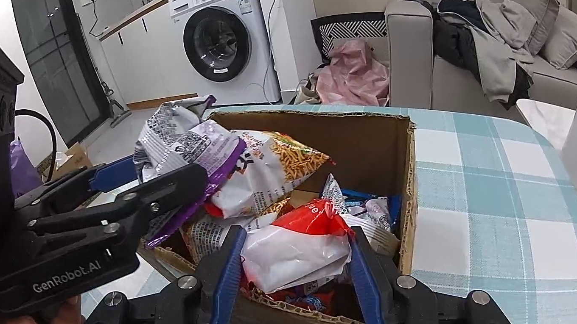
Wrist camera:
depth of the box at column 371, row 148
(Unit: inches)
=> 9.2 inches
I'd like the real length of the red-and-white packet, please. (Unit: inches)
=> 2.1 inches
